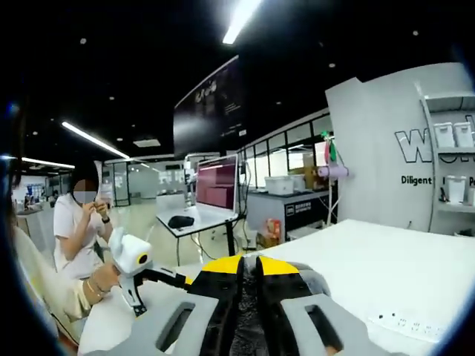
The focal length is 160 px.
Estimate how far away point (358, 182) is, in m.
2.027
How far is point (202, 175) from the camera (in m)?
0.815
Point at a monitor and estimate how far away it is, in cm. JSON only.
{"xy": [217, 177], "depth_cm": 71.1}
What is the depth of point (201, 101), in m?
0.638
